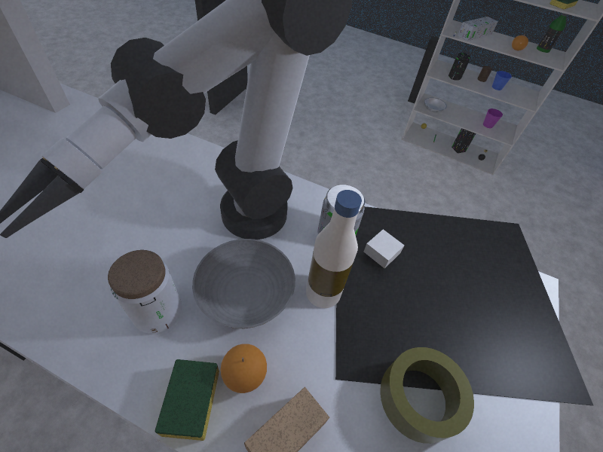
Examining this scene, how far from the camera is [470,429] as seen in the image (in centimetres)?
48.4

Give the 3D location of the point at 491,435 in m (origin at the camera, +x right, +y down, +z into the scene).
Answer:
(0.261, 0.288, 0.481)

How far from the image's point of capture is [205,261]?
1.872ft

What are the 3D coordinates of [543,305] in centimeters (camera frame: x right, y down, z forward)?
(42.5, 13.9, 61.6)

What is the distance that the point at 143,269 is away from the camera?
457 millimetres

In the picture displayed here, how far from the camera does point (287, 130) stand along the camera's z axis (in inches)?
21.01

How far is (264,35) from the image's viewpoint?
423mm

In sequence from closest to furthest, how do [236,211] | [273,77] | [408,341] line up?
1. [273,77]
2. [408,341]
3. [236,211]

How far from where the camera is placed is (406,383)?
51.3 centimetres

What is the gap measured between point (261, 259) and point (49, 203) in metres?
0.311

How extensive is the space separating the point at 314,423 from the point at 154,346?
0.258m

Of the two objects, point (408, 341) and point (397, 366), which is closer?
point (397, 366)

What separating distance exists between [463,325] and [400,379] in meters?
0.178

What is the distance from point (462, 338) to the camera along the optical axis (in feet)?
1.851

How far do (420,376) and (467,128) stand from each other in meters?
2.042

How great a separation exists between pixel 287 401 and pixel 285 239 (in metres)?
0.280

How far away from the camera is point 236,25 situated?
417 mm

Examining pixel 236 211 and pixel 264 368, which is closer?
pixel 264 368

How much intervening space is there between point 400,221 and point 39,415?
4.680ft

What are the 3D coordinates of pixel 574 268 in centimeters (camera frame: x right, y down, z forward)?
(145.1, 22.6, 186.5)

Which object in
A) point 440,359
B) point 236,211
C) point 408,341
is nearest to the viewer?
point 440,359

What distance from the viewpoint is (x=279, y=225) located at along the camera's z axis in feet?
2.146

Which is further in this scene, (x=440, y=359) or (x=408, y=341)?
(x=408, y=341)
